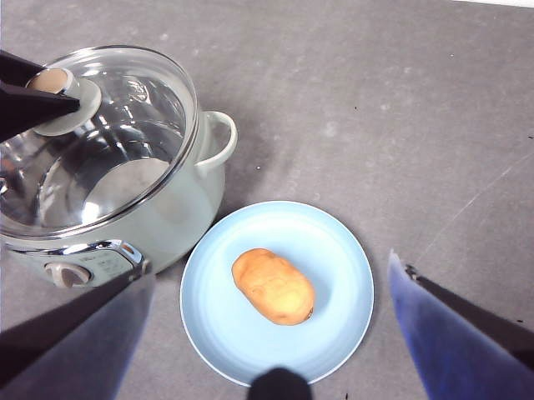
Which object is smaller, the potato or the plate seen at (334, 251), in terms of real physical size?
The potato.
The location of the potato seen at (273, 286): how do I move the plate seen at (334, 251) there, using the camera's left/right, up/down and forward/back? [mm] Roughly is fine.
68 mm left / 24 mm down / 65 mm back.
